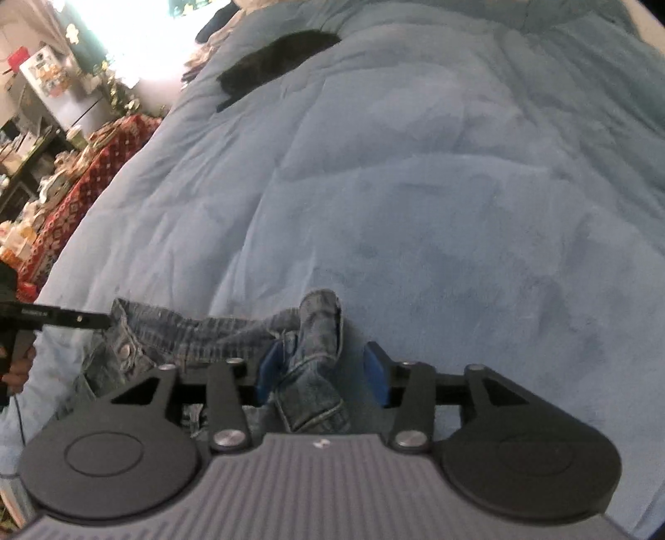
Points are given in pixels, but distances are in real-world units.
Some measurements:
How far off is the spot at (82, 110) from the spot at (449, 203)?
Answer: 298.3 cm
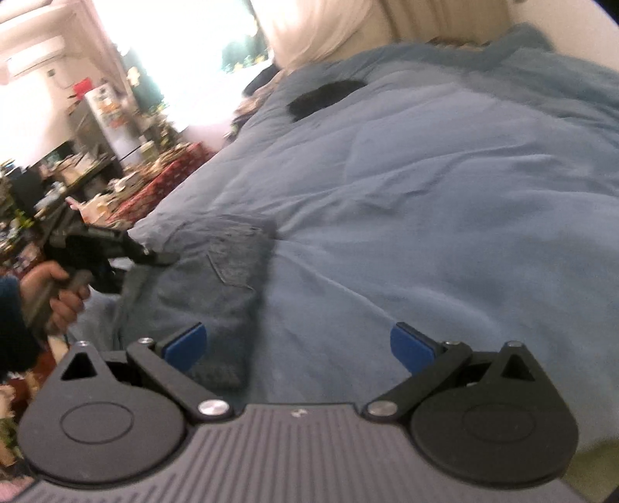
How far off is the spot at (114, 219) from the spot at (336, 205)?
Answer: 129.5 cm
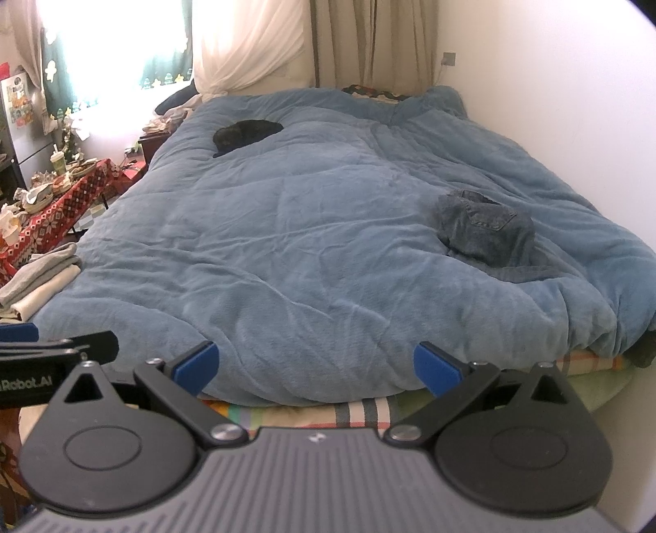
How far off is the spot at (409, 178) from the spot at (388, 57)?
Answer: 147.1 cm
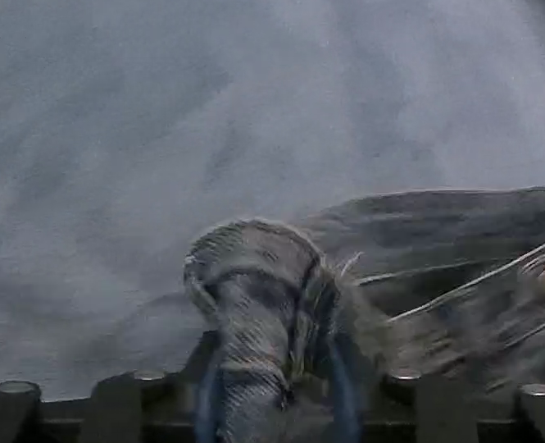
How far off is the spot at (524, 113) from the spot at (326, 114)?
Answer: 21.4 cm
